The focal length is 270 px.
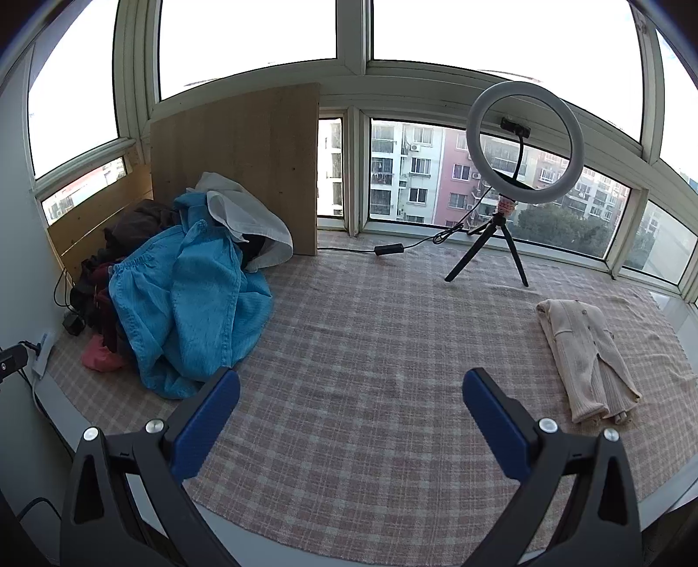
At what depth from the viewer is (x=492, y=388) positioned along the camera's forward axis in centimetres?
8.4

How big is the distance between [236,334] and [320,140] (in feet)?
1.54

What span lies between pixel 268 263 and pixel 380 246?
0.24 m

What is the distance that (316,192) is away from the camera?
525 millimetres

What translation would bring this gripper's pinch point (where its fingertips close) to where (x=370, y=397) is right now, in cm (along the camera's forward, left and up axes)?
(20.6, -2.5, -10.6)

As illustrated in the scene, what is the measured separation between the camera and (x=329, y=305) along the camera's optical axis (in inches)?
18.69

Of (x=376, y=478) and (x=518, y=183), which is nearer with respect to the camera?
(x=376, y=478)

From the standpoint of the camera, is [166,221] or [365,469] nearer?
[365,469]

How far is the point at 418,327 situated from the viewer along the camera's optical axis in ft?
1.41

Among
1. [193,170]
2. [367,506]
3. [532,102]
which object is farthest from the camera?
[193,170]

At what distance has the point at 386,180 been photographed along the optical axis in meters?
0.61

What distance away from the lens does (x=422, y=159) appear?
22.02 inches

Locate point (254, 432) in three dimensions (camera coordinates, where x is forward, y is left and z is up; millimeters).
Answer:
(291, 123, -182)

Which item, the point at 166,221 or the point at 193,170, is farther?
the point at 193,170

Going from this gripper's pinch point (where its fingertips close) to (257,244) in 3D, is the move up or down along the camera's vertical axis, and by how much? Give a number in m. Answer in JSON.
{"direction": "up", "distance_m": 0.128}

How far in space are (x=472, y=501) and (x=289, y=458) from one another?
0.734 ft

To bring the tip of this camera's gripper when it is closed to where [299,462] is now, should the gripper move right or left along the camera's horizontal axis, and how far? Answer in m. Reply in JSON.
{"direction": "left", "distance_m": 0.061}

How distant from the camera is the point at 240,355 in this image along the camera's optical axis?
1.210 feet

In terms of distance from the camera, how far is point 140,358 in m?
0.29

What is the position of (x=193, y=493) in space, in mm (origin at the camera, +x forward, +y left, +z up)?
(213, 193, -249)

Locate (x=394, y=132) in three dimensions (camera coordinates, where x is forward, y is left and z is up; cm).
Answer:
(53.0, -10.0, 35.7)

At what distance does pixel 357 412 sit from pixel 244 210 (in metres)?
0.44

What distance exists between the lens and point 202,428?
72 millimetres

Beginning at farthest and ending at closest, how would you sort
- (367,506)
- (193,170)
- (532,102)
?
(193,170)
(532,102)
(367,506)

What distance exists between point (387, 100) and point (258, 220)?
1.186 ft

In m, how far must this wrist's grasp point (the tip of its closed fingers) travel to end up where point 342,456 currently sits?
0.21

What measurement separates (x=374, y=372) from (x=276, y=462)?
0.18 m
